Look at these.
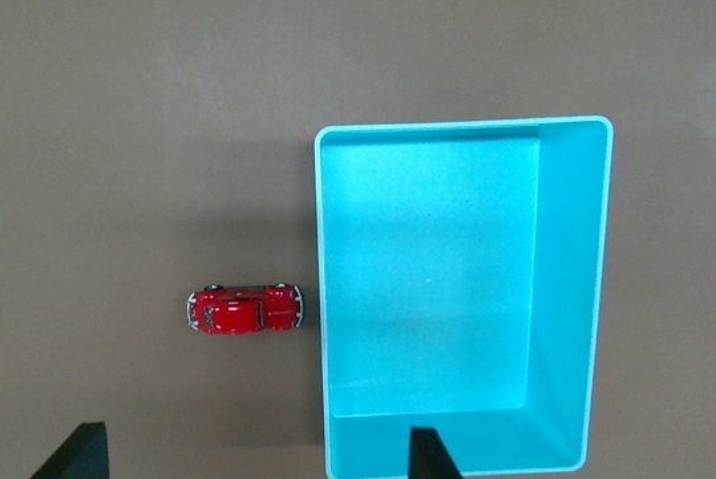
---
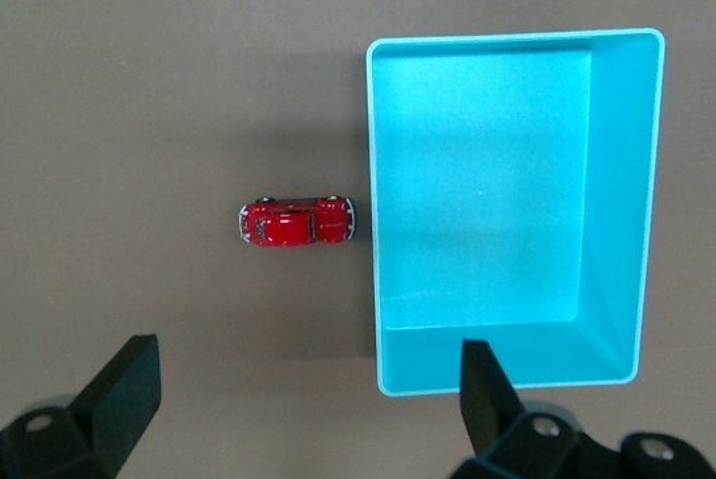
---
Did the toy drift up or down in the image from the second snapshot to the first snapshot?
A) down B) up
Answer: A
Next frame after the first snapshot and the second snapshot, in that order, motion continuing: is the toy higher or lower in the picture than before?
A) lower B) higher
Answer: B
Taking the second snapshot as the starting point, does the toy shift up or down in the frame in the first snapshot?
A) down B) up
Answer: A
